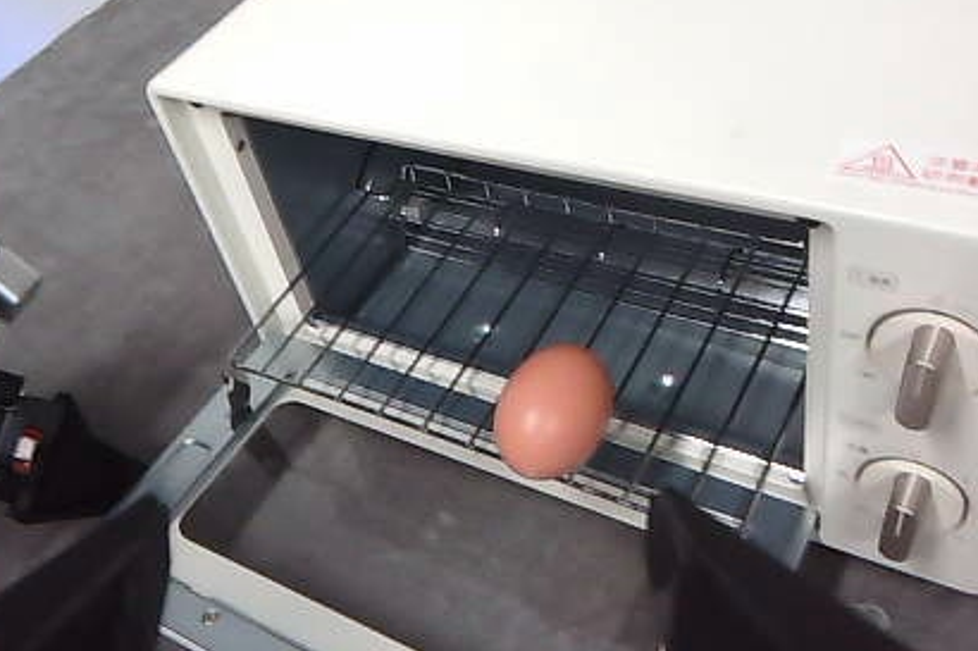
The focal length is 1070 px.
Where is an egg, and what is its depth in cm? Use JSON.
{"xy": [559, 397], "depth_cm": 43.3}
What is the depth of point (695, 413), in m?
0.50
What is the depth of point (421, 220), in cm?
62.4
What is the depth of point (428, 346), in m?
0.56
